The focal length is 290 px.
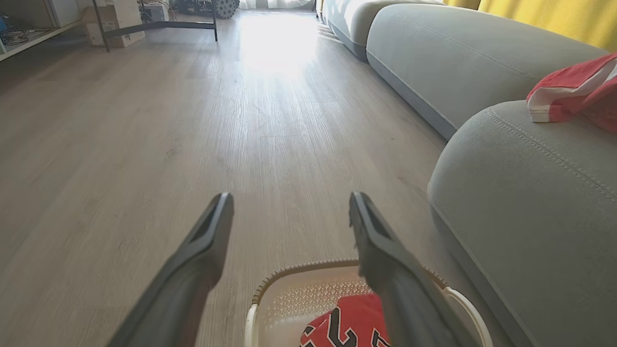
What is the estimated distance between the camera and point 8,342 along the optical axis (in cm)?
47.6

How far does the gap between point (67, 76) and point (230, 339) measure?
5.467ft

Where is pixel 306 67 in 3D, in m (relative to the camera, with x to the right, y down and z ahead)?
(-0.016, -0.625, 1.712)

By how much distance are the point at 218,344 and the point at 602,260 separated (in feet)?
1.842

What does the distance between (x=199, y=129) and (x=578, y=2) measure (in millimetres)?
1479

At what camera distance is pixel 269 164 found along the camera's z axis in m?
0.931

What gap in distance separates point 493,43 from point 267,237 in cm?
86.2

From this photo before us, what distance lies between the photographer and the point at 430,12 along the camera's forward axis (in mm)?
1234

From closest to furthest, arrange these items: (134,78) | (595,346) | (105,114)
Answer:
(595,346) → (105,114) → (134,78)

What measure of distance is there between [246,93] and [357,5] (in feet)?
3.161

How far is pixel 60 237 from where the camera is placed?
2.169 feet

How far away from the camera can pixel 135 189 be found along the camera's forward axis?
807mm

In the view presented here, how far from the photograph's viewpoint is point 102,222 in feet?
2.315

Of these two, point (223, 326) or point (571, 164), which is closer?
point (571, 164)

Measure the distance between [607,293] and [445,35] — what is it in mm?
938

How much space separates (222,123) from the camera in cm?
113.3

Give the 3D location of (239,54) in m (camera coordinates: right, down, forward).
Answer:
(-0.453, -0.776, 1.872)

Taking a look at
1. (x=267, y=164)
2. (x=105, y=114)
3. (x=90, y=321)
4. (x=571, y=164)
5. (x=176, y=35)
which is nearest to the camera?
(x=571, y=164)

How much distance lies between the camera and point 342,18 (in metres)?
1.989

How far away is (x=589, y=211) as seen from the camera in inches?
14.37

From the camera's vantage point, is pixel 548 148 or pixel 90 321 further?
pixel 90 321

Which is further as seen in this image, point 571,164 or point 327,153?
point 327,153

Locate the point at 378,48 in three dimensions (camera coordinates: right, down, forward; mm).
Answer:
(353, -636, 1478)
